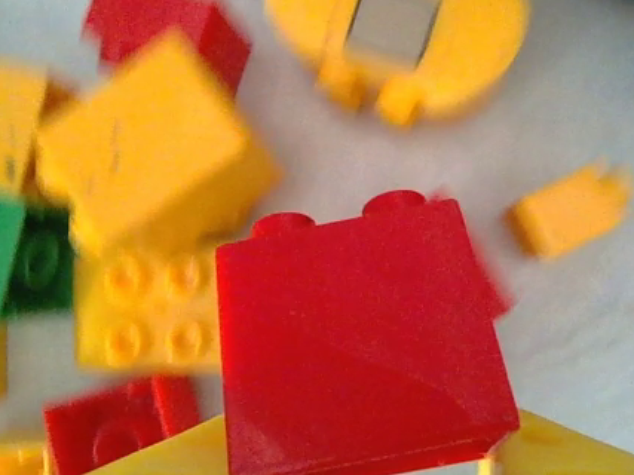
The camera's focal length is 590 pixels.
In this image, the depth of the surface at [339, 251] is roughly 75 mm.
Of the surface at [400, 463] and the surface at [91, 132], the one in front from the camera's view is the surface at [400, 463].
The estimated depth of the surface at [236, 297] from the camera is 76 mm.
The depth of the surface at [560, 210] is 126 mm.
The range from the camera to the surface at [446, 420] is 66 mm.
The distance from the camera to the surface at [499, 383] is 67 mm.
A straight line from the surface at [499, 383] to the surface at [560, 210] would be 72 mm long.
